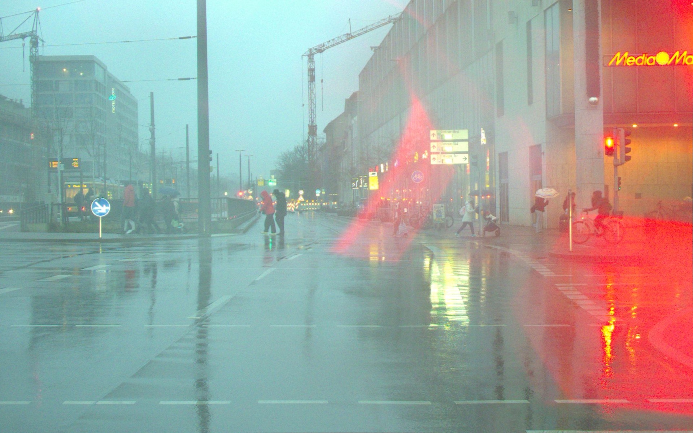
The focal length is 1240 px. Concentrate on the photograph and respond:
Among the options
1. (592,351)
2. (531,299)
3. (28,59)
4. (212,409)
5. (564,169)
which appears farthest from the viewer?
(531,299)

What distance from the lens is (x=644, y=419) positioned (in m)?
8.26

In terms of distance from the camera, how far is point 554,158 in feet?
170

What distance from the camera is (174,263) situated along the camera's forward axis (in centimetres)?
4030

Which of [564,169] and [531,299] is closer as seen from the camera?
[564,169]

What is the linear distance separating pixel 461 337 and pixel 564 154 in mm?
10687

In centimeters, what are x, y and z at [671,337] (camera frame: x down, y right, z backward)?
(131, 346, -1309)

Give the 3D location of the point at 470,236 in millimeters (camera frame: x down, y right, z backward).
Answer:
(931, 4923, -48145)

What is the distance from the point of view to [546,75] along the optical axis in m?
56.7

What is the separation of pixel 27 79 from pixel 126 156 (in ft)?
12.9

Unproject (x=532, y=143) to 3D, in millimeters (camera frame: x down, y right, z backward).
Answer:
(-3164, 8667, -57006)

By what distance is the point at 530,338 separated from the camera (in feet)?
186

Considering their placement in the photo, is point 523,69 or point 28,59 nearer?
point 28,59

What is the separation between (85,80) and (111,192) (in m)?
3.66

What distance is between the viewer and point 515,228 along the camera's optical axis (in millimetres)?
57142

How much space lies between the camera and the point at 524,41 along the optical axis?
2255 inches

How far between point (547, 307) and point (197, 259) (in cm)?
2172

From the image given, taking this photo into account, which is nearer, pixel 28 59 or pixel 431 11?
pixel 28 59

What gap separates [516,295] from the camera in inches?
2250

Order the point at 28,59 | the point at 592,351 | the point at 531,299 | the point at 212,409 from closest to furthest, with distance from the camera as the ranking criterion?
the point at 212,409
the point at 28,59
the point at 592,351
the point at 531,299

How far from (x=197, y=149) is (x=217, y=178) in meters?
6.04

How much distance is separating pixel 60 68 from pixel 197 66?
4.34 m

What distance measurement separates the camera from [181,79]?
46.4m
